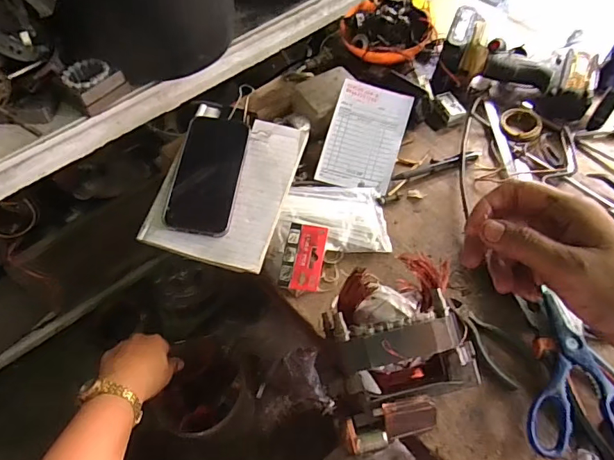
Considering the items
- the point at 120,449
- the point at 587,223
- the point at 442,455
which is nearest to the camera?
the point at 587,223

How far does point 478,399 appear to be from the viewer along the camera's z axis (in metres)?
0.47

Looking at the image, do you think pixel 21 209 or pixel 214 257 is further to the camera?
pixel 21 209

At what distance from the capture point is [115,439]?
37.6 centimetres

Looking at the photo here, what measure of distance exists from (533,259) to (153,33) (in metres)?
0.48

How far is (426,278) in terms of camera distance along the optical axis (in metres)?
0.43

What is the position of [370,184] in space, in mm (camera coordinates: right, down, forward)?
(84, -60, 613)

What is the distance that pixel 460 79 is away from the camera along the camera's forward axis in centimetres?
69.2

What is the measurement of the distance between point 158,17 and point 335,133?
264 mm

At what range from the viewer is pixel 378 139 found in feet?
2.05

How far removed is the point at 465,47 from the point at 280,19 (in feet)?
0.89

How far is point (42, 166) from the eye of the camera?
1.847 ft

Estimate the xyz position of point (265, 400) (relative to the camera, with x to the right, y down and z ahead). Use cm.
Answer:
(-7.5, 30.5, 78.0)

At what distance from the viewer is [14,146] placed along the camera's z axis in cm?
52.9

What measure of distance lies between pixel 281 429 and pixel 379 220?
1.395ft

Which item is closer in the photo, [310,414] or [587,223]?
[587,223]

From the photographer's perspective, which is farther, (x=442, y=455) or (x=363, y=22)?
(x=363, y=22)

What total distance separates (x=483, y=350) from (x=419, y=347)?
139mm

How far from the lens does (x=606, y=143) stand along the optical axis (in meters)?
0.66

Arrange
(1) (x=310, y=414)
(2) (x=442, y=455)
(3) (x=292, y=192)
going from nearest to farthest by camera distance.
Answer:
(2) (x=442, y=455) → (3) (x=292, y=192) → (1) (x=310, y=414)

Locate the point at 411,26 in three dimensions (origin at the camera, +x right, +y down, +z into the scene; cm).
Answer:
(15.4, -30.4, 69.3)

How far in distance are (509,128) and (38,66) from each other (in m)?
0.63

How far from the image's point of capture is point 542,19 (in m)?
0.80
